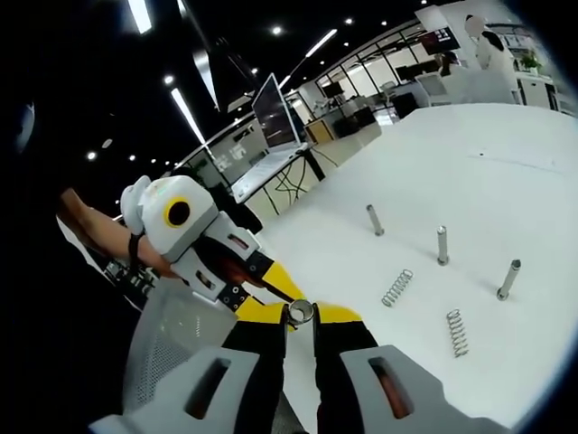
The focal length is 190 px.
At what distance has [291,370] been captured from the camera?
0.630 feet

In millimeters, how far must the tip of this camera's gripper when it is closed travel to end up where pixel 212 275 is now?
88

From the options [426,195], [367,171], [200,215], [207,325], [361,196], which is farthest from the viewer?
[367,171]

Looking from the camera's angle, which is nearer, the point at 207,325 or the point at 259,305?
the point at 259,305

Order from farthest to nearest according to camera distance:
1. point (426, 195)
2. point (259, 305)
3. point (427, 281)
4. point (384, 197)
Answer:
1. point (384, 197)
2. point (426, 195)
3. point (427, 281)
4. point (259, 305)

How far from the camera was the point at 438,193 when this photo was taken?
28.7 cm

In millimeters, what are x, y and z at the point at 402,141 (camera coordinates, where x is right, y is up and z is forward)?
(374, 282, 564)

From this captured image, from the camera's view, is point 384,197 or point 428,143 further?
point 428,143

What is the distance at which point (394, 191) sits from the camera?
0.377m

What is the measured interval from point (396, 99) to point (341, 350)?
15.708 feet

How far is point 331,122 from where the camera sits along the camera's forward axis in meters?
4.441

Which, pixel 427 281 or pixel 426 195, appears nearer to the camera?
pixel 427 281

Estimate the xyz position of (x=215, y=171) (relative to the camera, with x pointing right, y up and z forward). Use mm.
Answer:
(-2387, 1442, 5081)

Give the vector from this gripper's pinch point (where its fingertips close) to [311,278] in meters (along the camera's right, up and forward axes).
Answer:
(0.020, -0.037, 0.194)

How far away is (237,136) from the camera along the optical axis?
16.770 ft

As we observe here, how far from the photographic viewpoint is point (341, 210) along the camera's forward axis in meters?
0.440

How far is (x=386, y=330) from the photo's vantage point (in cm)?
17.5

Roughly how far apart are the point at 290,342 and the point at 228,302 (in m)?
0.145

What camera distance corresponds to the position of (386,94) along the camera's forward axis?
4.071m

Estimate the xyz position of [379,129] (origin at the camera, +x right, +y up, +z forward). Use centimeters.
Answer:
(180.3, 199.1, 356.5)

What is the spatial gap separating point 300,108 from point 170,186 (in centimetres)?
602.3

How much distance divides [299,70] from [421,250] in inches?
249.71

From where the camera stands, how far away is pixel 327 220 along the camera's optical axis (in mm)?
439

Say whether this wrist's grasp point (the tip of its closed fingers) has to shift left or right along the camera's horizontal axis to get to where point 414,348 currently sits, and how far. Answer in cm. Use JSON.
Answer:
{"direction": "right", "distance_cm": 11.8}

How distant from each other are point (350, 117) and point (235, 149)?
11.156 feet

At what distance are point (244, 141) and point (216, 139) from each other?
86.3 cm

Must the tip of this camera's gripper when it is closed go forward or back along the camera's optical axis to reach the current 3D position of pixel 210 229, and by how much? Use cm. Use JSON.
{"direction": "forward", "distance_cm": 5.6}
